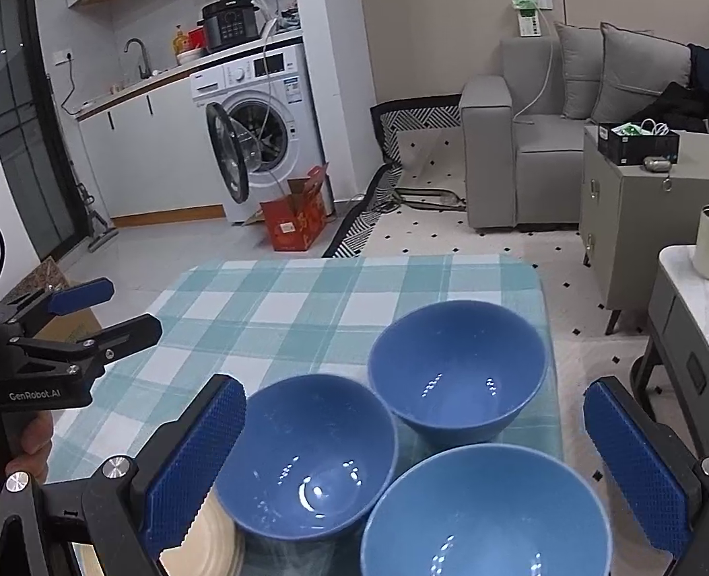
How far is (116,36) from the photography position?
228.6 cm

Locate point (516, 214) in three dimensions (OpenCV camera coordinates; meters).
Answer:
(0.626, -0.285, 1.494)

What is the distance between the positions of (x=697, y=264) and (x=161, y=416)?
95.7 centimetres

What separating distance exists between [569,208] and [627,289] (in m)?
0.630

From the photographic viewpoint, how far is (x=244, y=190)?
1673mm

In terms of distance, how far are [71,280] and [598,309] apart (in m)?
2.743

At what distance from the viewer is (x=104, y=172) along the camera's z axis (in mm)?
2408

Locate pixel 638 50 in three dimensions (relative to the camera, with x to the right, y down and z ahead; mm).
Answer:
(1079, -934, 1123)

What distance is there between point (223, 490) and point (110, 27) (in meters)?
3.344

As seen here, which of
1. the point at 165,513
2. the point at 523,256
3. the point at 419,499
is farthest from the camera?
the point at 523,256

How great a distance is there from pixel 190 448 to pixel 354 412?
0.305 metres

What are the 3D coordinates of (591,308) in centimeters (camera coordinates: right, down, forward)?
(71.3, 7.1, 110.3)

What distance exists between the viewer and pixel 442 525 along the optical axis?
293 millimetres

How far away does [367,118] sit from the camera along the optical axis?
201.5cm

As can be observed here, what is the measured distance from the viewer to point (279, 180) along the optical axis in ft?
6.306

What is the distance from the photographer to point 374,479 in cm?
33.6

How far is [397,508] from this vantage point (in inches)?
10.88

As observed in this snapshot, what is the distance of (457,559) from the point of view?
0.908 feet

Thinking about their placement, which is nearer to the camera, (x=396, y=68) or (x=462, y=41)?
(x=462, y=41)

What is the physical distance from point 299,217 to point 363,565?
1.580 metres

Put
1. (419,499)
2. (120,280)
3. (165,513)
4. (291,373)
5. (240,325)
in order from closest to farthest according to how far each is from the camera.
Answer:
(165,513)
(419,499)
(291,373)
(240,325)
(120,280)

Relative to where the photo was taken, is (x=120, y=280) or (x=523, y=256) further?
(x=120, y=280)

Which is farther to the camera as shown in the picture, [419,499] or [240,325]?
[240,325]
